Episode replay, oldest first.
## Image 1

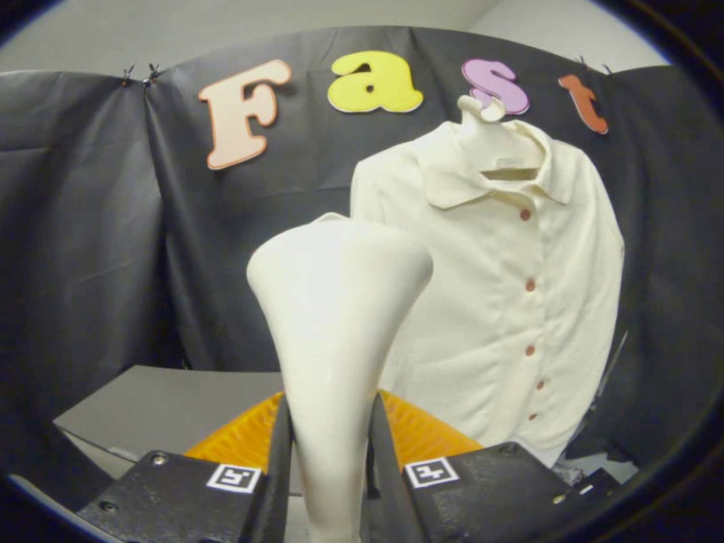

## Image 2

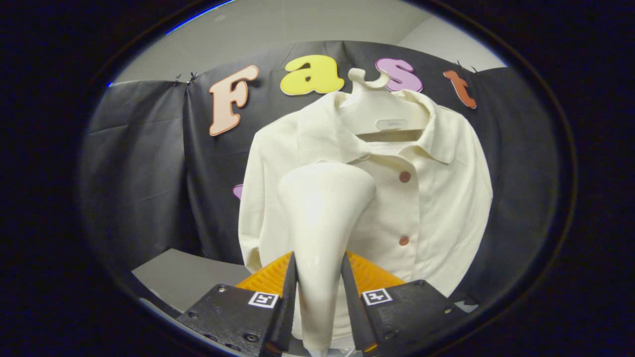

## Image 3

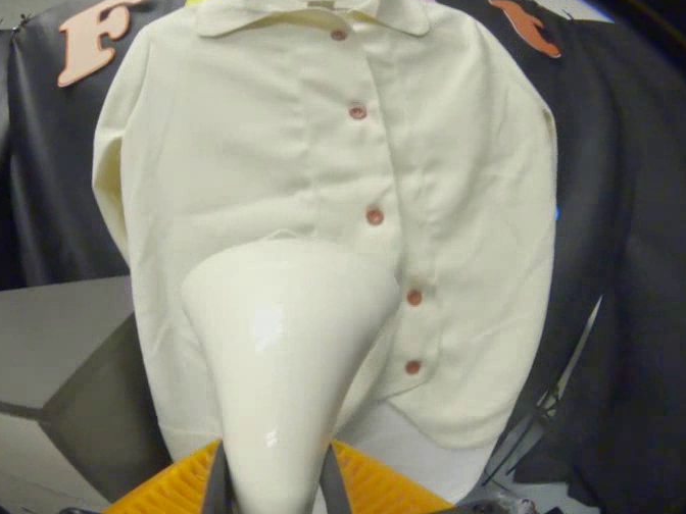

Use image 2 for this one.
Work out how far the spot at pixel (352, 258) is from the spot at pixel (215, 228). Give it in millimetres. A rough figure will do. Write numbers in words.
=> six hundred sixty-one millimetres
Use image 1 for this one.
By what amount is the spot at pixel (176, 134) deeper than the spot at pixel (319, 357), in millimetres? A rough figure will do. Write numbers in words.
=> four hundred thirty-one millimetres
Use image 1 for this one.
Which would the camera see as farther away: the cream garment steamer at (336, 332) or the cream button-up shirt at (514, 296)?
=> the cream button-up shirt
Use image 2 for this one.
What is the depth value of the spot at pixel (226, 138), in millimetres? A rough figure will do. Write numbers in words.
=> five hundred one millimetres
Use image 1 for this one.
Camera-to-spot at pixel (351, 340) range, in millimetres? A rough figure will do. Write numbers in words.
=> one hundred twenty-two millimetres
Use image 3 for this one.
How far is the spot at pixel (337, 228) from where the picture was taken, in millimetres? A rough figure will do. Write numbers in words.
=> two hundred fifty-six millimetres
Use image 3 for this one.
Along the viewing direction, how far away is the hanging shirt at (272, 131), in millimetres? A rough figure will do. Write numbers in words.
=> two hundred thirty-nine millimetres
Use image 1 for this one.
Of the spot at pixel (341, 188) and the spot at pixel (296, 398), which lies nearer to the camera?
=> the spot at pixel (296, 398)
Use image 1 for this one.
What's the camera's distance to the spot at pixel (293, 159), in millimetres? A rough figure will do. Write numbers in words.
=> five hundred eighty-four millimetres
